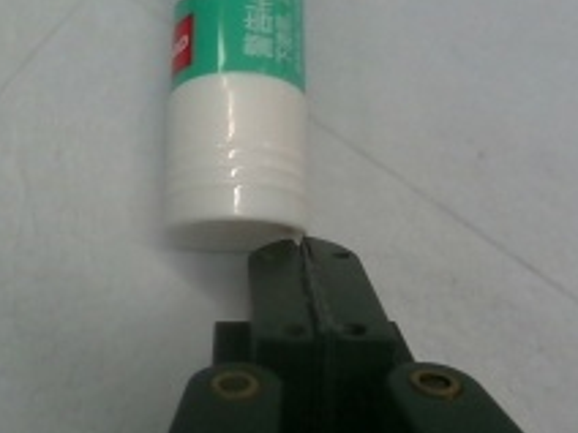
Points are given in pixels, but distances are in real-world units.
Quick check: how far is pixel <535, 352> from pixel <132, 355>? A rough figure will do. 8 centimeters
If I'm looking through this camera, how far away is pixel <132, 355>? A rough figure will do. 11 centimeters
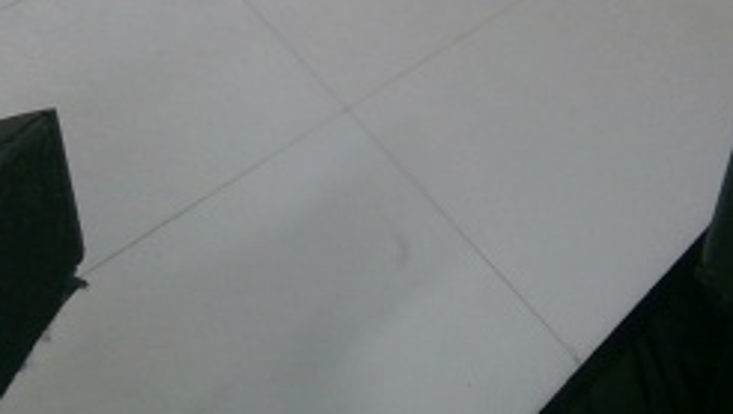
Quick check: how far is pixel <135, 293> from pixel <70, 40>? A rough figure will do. 9 centimeters
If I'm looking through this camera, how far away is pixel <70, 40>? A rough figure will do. 20 centimeters
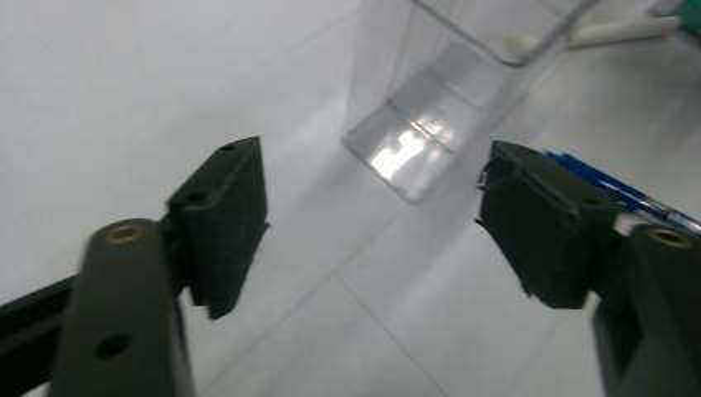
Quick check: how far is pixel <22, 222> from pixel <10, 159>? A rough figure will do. 4 centimeters
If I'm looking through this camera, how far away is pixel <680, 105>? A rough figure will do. 25 centimeters
